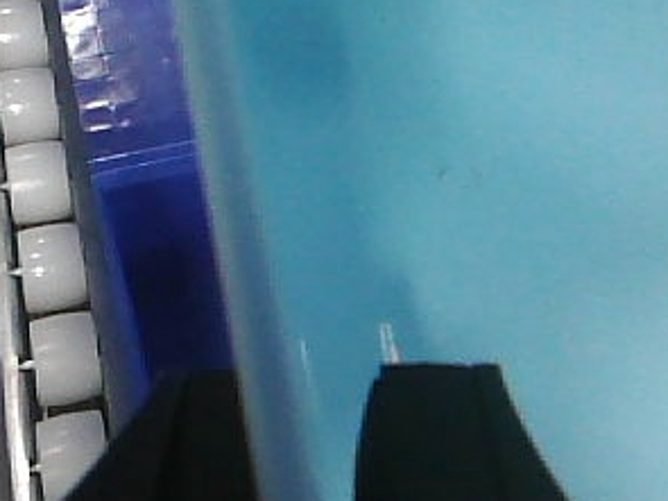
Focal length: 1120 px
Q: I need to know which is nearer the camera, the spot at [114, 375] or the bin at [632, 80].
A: the bin at [632, 80]
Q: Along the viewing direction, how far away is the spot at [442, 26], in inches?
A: 8.4 in
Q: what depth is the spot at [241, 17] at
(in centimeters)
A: 22.1 cm
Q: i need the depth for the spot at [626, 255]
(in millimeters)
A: 210 mm
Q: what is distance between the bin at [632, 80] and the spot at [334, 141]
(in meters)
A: 0.058 m
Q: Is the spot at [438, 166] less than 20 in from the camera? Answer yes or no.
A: yes
